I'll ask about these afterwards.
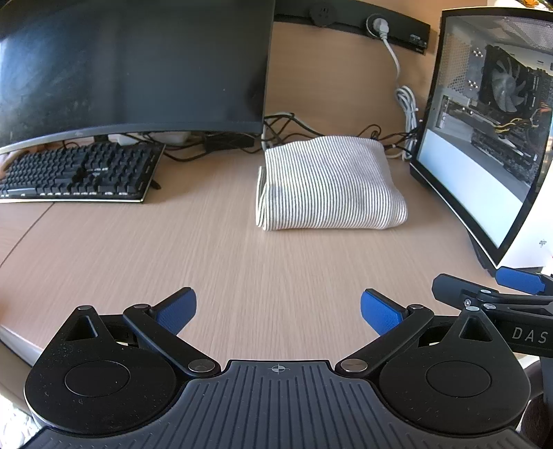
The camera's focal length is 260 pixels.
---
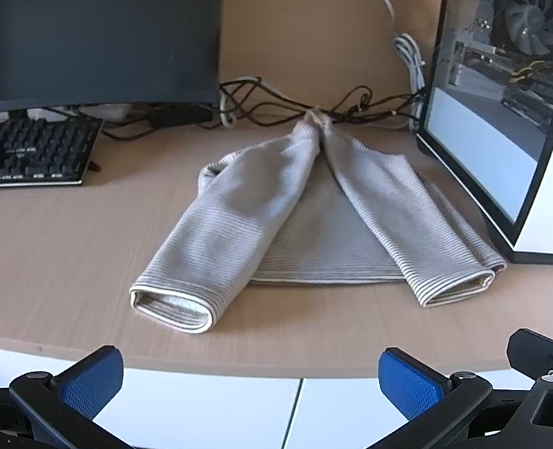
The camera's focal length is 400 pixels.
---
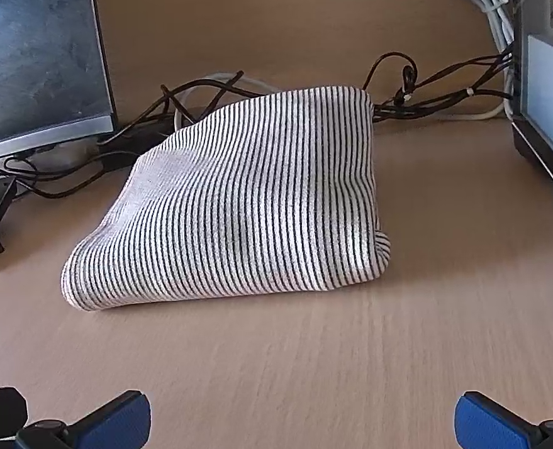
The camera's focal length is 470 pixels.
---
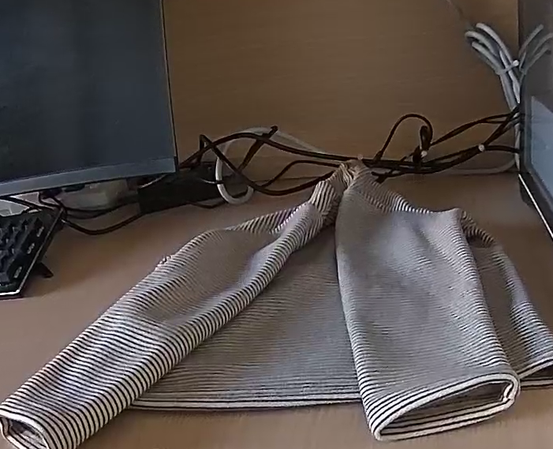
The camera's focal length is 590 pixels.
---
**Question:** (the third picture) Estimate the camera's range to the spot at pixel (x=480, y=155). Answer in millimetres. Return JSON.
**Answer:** {"result_mm": 413}

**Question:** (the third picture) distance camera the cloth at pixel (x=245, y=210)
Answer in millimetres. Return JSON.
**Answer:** {"result_mm": 260}

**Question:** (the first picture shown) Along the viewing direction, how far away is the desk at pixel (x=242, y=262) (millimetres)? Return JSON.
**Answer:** {"result_mm": 274}

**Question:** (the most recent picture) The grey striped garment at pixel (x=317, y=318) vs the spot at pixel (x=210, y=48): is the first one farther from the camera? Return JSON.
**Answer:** {"result": false}

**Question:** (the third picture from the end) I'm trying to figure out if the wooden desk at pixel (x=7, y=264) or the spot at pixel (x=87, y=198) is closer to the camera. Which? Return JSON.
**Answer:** {"result": "wooden desk at pixel (x=7, y=264)"}

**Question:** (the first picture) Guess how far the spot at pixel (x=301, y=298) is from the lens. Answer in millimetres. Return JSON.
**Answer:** {"result_mm": 244}

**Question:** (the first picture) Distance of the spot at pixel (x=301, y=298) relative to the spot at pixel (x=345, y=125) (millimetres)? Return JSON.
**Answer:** {"result_mm": 461}

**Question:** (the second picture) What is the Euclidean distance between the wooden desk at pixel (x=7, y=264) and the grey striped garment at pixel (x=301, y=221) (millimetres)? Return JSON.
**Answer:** {"result_mm": 309}

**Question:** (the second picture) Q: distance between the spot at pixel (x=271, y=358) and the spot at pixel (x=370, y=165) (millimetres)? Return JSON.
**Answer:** {"result_mm": 341}

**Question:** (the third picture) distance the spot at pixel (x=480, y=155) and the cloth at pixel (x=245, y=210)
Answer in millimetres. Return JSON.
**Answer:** {"result_mm": 268}

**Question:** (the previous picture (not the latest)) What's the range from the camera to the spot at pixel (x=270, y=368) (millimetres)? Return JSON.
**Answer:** {"result_mm": 231}

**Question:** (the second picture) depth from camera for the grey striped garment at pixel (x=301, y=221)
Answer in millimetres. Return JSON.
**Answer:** {"result_mm": 424}

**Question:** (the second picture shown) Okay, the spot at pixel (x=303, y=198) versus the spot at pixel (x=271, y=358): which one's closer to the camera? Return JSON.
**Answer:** {"result": "spot at pixel (x=271, y=358)"}

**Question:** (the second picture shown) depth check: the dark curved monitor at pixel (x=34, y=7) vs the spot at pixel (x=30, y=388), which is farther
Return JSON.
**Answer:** {"result": "dark curved monitor at pixel (x=34, y=7)"}

